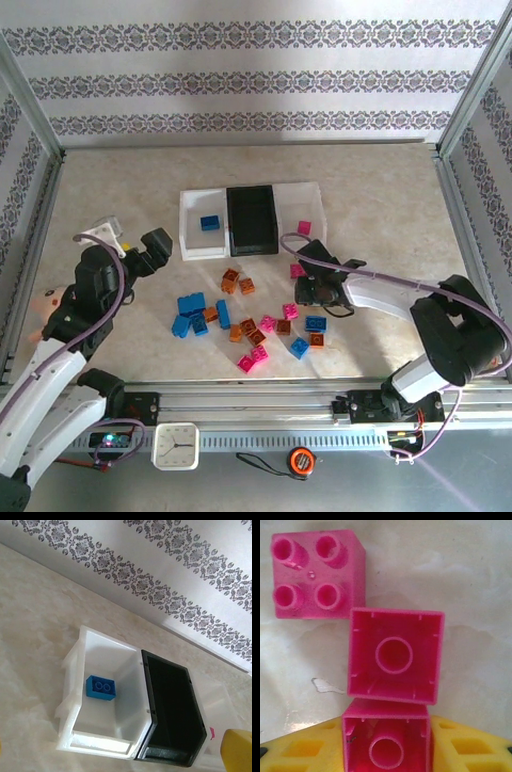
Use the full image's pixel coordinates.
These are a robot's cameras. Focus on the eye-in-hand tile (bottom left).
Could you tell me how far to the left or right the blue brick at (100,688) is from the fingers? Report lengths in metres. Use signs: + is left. 0.016
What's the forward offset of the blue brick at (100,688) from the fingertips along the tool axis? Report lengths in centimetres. 24.8
